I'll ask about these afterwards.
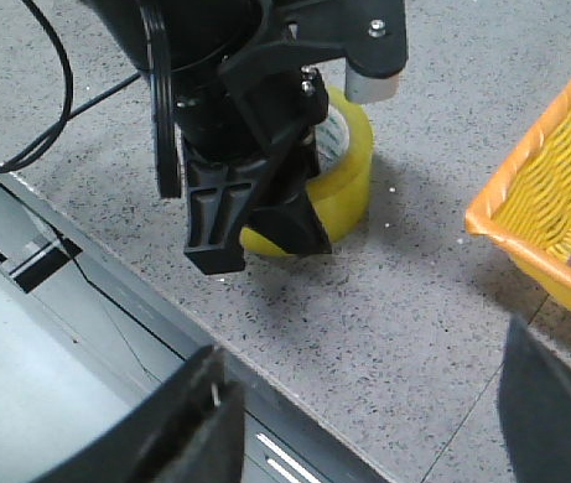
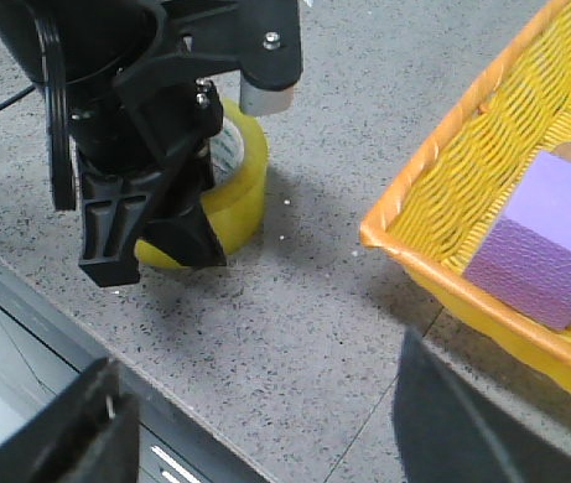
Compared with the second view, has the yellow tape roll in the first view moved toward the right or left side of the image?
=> right
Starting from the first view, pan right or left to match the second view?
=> right
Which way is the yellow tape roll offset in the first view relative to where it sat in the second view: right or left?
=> right
